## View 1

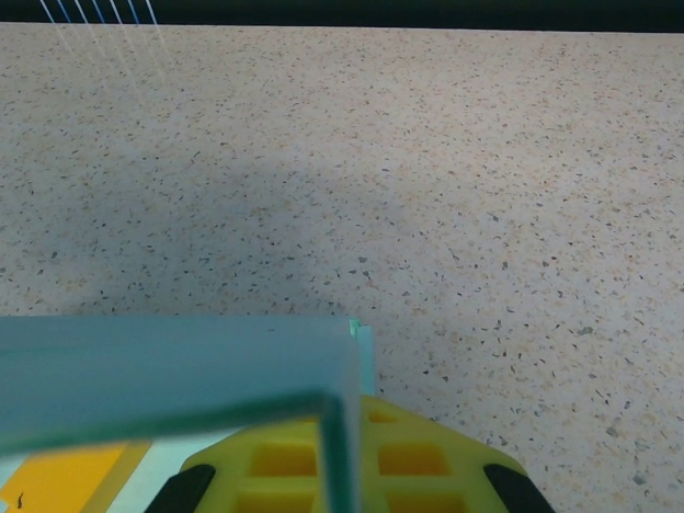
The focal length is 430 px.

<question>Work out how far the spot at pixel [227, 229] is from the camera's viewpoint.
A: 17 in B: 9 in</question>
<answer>B</answer>
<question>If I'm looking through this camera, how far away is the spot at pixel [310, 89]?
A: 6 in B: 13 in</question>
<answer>B</answer>
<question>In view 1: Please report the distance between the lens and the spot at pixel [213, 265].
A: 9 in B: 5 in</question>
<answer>A</answer>
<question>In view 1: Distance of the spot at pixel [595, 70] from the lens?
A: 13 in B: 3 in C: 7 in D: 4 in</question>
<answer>A</answer>
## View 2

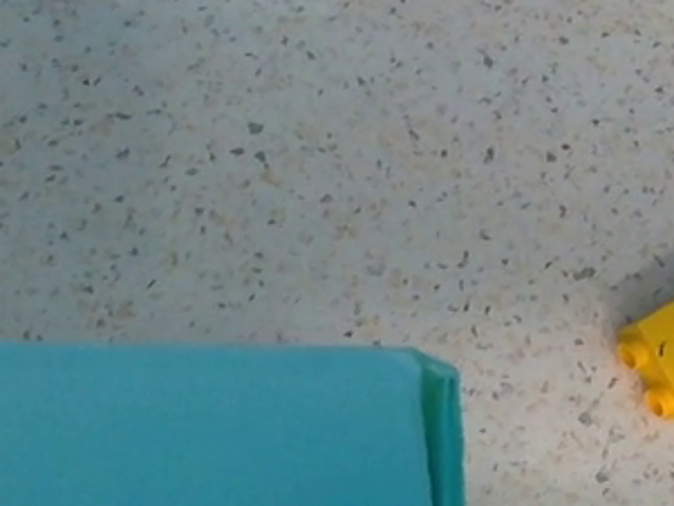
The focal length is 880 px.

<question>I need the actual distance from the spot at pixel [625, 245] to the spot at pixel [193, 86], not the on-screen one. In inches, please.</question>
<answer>6 in.</answer>
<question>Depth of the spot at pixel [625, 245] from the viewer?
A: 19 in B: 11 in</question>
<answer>B</answer>
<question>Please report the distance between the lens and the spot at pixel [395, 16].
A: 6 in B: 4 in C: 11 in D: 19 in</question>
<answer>C</answer>
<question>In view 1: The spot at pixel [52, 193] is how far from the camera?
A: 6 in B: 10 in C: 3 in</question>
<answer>B</answer>
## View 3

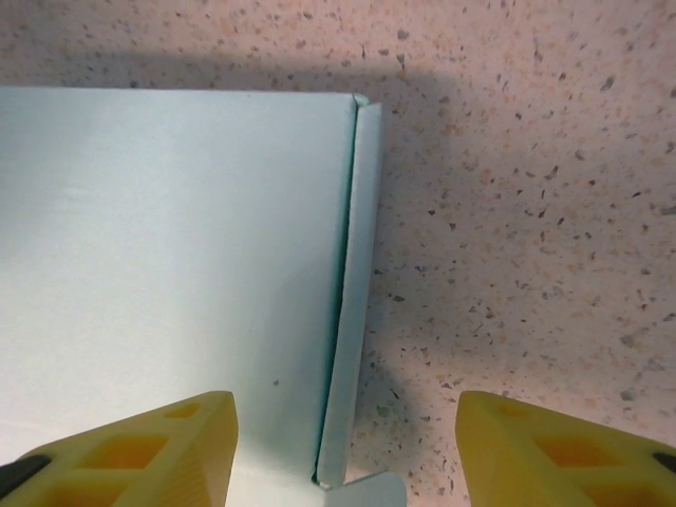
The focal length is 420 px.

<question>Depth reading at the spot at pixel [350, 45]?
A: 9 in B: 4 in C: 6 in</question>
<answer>C</answer>
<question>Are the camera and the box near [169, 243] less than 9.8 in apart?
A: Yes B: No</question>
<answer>A</answer>
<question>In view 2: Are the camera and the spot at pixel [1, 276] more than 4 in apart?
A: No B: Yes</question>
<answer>B</answer>
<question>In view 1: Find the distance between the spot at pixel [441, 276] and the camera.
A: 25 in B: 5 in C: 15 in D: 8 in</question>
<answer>D</answer>
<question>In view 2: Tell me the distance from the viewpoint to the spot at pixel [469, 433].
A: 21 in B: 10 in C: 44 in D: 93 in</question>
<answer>B</answer>
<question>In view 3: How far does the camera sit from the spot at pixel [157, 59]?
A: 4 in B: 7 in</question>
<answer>B</answer>
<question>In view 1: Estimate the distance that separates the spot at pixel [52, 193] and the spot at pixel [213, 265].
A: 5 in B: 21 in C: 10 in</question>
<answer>A</answer>
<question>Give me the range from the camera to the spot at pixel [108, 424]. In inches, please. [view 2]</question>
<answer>2 in.</answer>
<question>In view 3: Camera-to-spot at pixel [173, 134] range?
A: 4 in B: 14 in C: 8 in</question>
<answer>A</answer>
